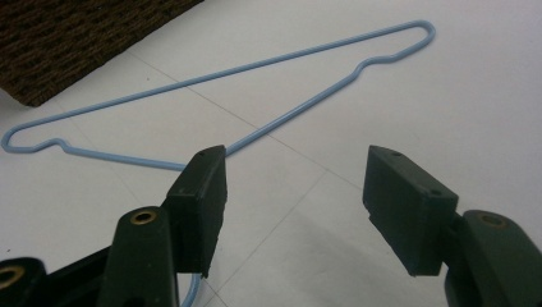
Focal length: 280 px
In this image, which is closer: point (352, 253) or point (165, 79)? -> point (352, 253)
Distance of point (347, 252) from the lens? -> 13.9 centimetres
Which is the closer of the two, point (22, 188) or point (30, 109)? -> point (22, 188)
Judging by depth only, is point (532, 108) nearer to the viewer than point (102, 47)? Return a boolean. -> true
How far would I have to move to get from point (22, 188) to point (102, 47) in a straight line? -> 16.9 centimetres
